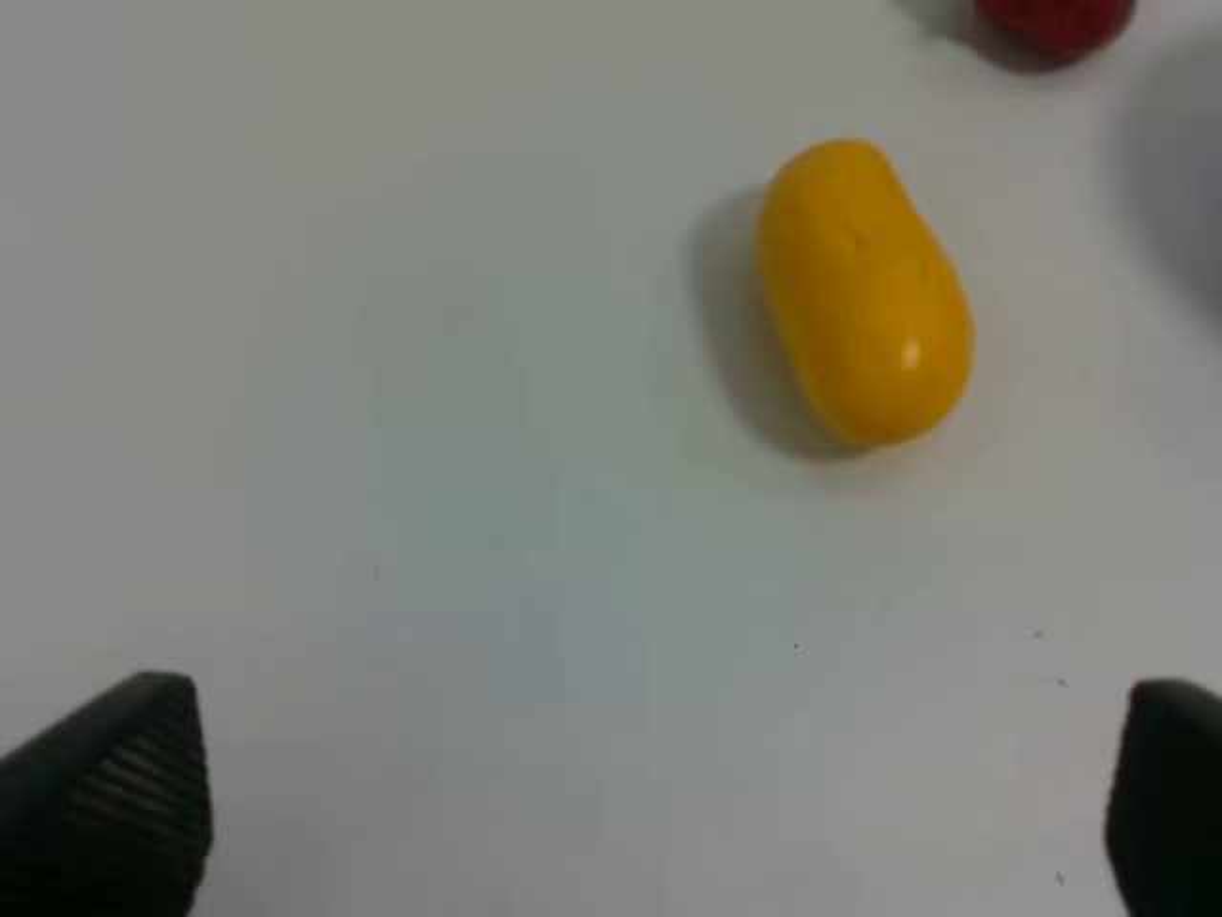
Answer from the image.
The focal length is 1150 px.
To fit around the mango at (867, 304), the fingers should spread 5.7 cm.
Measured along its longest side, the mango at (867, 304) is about 10.2 cm.
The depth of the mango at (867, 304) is 35.8 cm.
